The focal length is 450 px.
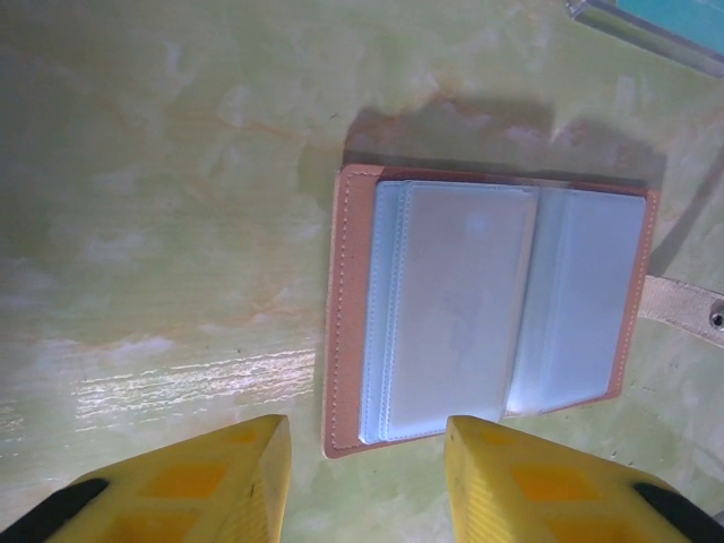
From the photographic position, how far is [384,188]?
0.142 m

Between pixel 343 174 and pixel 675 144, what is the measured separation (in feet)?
0.565

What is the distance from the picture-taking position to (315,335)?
0.506 feet

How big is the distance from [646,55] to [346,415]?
7.71 inches

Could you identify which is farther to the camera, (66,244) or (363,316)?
(363,316)

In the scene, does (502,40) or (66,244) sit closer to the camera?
(66,244)

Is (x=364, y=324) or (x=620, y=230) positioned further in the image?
(x=620, y=230)

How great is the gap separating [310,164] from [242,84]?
0.098 feet

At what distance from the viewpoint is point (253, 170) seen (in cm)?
13.3

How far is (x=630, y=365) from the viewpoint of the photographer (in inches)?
9.26

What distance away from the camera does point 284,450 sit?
0.091 meters

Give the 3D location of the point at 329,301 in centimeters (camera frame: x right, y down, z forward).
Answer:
(-1.1, 1.0, 15.2)

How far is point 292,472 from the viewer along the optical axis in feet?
0.534

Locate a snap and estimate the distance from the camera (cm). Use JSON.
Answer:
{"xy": [717, 321], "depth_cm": 19.0}

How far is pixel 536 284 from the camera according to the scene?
17.6 cm

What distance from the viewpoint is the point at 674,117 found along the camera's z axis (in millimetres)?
205

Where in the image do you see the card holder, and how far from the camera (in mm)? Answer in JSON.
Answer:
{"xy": [464, 306], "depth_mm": 163}

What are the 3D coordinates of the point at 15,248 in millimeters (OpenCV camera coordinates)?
(-89, -6, 113)

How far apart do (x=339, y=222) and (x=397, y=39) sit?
62 mm
